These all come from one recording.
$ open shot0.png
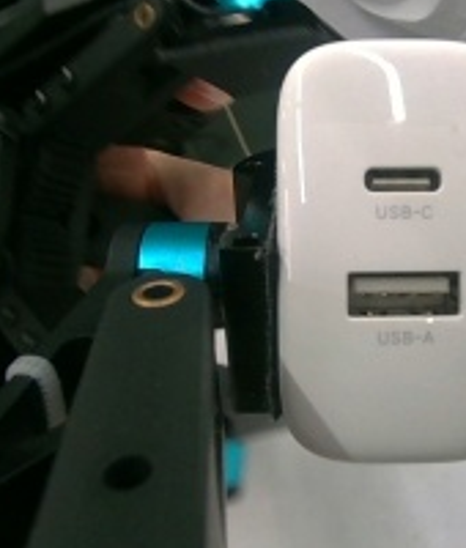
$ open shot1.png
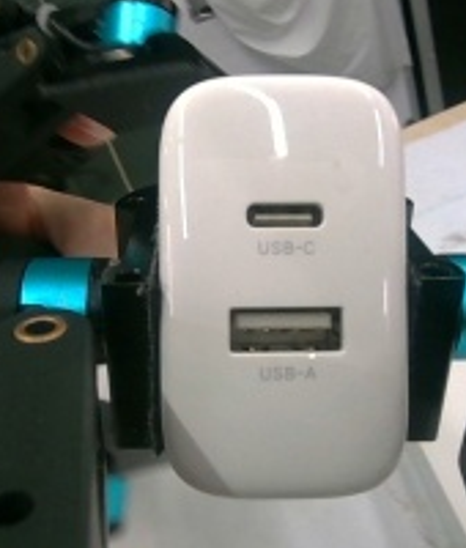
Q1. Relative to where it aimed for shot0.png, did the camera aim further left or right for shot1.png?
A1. right

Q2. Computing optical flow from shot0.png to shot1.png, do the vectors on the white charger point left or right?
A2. left

